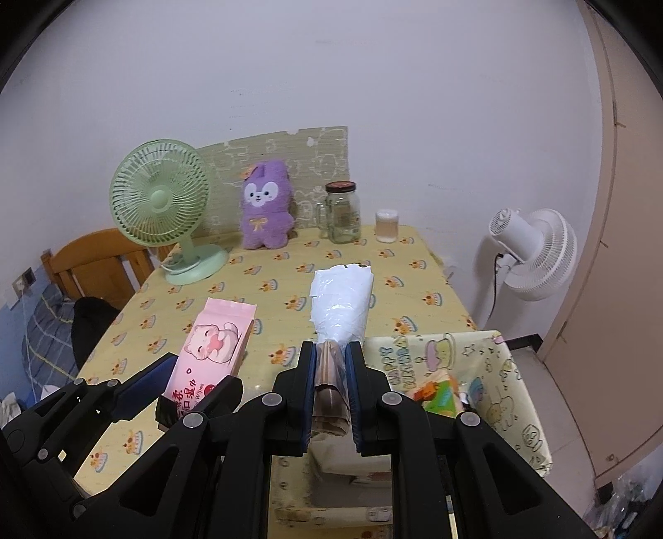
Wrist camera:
Guess how far the white floor fan at pixel x=535, y=253 is from the lens.
Options: 68.8 inches | 37.7 inches | 11.3 inches | 20.7 inches
20.7 inches

How far away does the point at x=394, y=120 sit from the point where this was shot?
Options: 21.3 inches | 12.0 inches | 37.9 inches
21.3 inches

What is the true 3D distance from the point at x=373, y=499 to the white floor fan at pixel x=535, y=253?
Options: 13.6 inches | 27.2 inches
27.2 inches

depth check: the fabric storage box at pixel x=510, y=373 beyond the point at x=442, y=190?
Options: No | Yes
No

The fabric storage box at pixel x=510, y=373 to the point at x=255, y=163, how far?
Options: 26.9 inches | 43.1 inches
26.9 inches

Give an estimate of the distance between the point at x=472, y=330 and the point at x=138, y=213.
Options: 15.3 inches | 23.9 inches | 58.7 inches | 37.5 inches
23.9 inches

How far is the point at x=373, y=499 from me, looking through this camera?
Options: 3.9 inches | 6.6 inches | 11.2 inches
6.6 inches

I need to know if the point at x=203, y=211 is closer than 10 inches to the camera.
Options: Yes | No
No

